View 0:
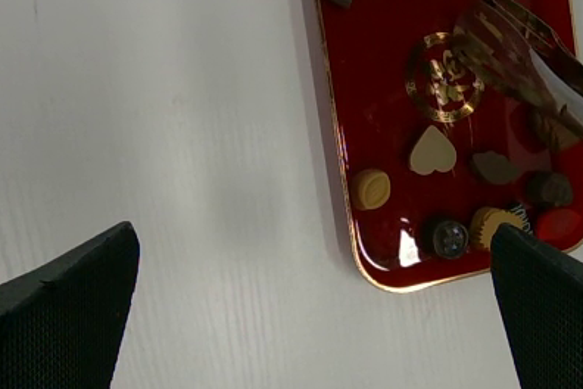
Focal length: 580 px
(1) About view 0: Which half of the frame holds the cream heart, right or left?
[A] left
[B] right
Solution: [B]
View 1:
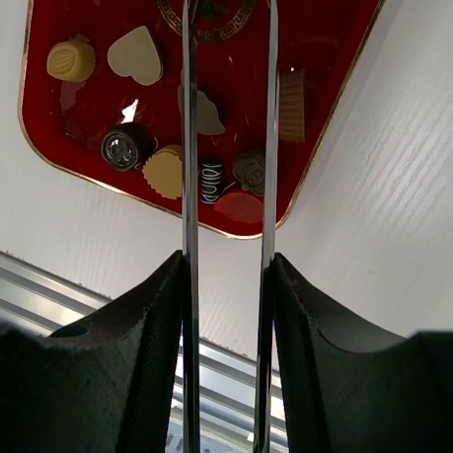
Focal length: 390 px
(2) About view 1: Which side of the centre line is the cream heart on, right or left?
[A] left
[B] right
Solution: [A]
